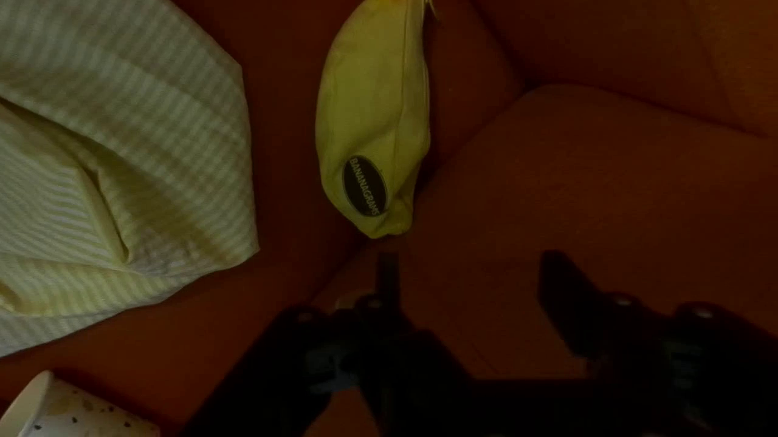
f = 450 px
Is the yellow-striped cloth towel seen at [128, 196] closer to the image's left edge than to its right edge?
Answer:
yes
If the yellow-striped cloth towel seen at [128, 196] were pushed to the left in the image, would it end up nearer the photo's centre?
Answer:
no
